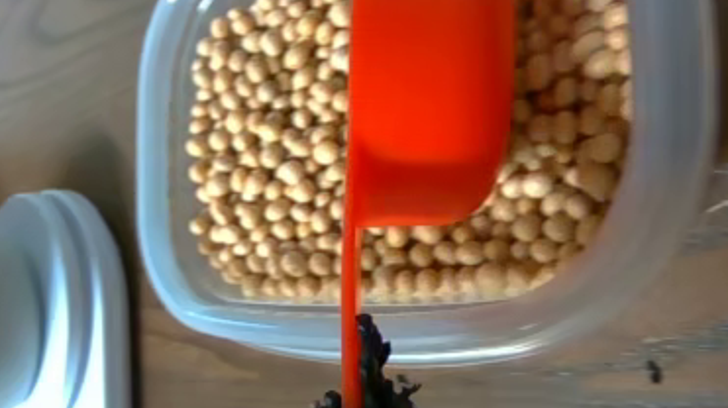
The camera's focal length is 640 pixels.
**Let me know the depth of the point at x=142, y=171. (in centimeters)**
About 20.1 centimeters.

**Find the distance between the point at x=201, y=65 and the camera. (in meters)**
It's 0.202 meters away.

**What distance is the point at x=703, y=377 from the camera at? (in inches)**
It's about 6.3 inches away.

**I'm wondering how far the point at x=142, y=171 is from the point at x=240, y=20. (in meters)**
Best guess: 0.056 meters.

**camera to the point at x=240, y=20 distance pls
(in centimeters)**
19.3 centimeters.

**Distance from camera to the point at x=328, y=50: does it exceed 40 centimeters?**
no

